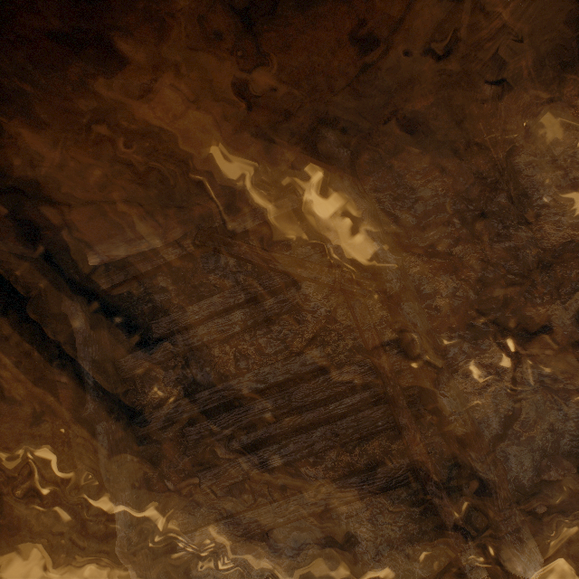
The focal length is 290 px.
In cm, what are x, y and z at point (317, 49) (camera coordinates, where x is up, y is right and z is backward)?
(181, 21, -218)

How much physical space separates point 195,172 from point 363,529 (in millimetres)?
4002

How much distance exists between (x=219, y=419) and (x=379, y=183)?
3451 millimetres

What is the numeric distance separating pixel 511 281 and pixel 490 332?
0.67m

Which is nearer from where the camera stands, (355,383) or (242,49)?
(242,49)

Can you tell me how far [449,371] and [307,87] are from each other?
293cm

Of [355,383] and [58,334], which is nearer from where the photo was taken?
[355,383]

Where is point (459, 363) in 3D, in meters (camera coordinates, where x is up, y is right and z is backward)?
(-0.92, 2.11, -3.61)

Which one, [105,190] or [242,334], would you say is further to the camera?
[242,334]

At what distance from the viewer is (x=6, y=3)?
4.58 ft

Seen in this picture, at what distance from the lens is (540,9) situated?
2.62 meters

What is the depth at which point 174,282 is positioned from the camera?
13.5 feet

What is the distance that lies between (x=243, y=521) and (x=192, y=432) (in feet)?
3.45

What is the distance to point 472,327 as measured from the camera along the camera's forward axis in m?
3.58

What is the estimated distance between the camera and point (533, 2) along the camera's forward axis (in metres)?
2.50

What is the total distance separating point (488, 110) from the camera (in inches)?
118

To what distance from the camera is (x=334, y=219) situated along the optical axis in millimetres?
3545

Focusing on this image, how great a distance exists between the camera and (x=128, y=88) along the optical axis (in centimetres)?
195

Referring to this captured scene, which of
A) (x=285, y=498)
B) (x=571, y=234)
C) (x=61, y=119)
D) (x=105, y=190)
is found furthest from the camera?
(x=571, y=234)

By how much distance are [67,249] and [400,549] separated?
15.9 ft

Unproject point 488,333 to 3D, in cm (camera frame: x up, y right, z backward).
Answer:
(-54, 244, -356)

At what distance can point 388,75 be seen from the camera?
284cm

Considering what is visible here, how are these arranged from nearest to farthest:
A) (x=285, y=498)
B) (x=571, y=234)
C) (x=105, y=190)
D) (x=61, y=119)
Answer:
1. (x=61, y=119)
2. (x=105, y=190)
3. (x=285, y=498)
4. (x=571, y=234)
